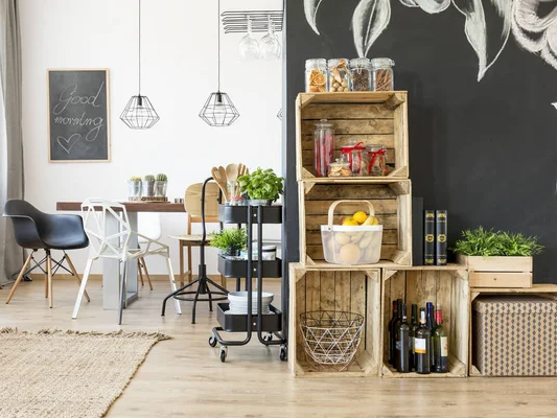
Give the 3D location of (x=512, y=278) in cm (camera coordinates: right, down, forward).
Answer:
(109, 32, 320)

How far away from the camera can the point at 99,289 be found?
6037 mm

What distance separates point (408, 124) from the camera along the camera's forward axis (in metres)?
3.34

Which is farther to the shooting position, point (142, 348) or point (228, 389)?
point (142, 348)

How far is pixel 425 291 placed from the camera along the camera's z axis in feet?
11.2

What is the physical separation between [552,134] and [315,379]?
5.58 ft

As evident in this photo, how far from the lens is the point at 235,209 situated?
11.4ft

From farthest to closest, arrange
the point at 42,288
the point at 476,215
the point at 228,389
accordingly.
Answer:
1. the point at 42,288
2. the point at 476,215
3. the point at 228,389

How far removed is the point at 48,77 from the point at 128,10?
3.33 feet

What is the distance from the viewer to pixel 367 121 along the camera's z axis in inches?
134

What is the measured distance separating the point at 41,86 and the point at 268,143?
2.30 m

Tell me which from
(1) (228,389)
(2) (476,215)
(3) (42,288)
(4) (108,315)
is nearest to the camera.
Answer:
(1) (228,389)

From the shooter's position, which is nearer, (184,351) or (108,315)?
(184,351)

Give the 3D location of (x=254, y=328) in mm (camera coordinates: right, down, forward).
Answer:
(-123, 610, 3487)

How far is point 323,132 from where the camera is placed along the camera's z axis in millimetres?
3247

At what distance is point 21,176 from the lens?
6.48 m

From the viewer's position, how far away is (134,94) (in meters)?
6.63

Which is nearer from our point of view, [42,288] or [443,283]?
[443,283]

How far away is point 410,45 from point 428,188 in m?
0.72

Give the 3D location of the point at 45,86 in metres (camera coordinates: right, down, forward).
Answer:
(-2.28, -1.20, 6.68)

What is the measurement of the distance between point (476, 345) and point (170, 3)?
473 cm

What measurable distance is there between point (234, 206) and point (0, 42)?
12.5 ft

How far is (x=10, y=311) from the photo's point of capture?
4815 mm
